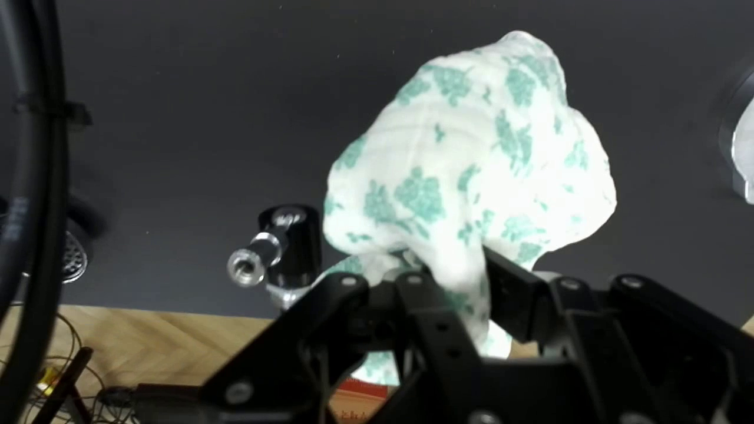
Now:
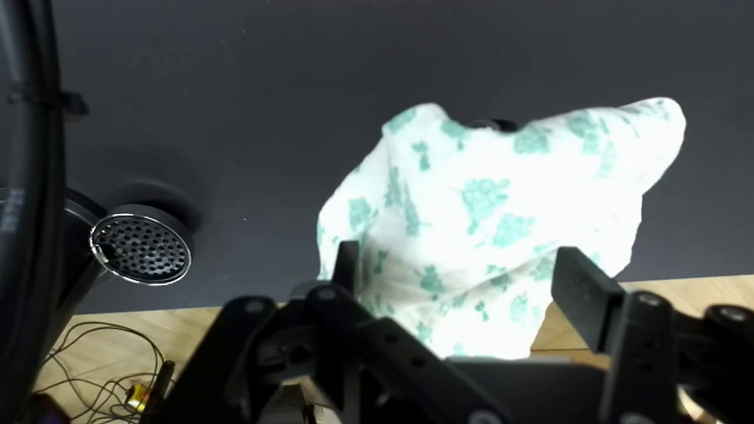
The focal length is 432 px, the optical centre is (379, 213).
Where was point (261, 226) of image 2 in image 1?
[162, 240]
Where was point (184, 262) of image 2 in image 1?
[80, 265]
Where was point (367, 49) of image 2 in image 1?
[270, 104]
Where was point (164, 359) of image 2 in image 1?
[82, 345]
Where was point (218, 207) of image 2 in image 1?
[121, 218]
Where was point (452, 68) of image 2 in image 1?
[345, 132]
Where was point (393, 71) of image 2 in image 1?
[292, 126]
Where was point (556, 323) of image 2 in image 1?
hidden
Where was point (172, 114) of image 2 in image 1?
[83, 130]
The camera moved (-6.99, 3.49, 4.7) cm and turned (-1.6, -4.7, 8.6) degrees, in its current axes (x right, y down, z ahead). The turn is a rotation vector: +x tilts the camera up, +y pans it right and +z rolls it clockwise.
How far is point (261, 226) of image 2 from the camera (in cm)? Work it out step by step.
In image 1: (162, 240)
Lens distortion: small
Corrected for the turn = (162, 240) rotated by (1.6, 4.7, -8.6) degrees = (210, 256)
Shift in x = 210 - 261 = -51 px
Pixels from centre = 210 - 379 = -169 px
Depth = (focal length × move right - pixels from centre × move ahead) / shift = (432 × (-6.99) - (-169) × 4.7) / (-51) = (-3019.68 - (-794.3)) / (-51) = -2225.38 / (-51) = 43.6 cm
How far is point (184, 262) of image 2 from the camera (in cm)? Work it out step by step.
In image 1: (80, 265)
Lens distortion: small
Corrected for the turn = (80, 265) rotated by (1.6, 4.7, -8.6) degrees = (140, 290)
Shift in x = 140 - 184 = -44 px
Pixels from centre = 140 - 379 = -239 px
Depth = (focal length × move right - pixels from centre × move ahead) / shift = (432 × (-6.99) - (-239) × 4.7) / (-44) = (-3019.68 - (-1123.3)) / (-44) = -1896.38 / (-44) = 43.1 cm
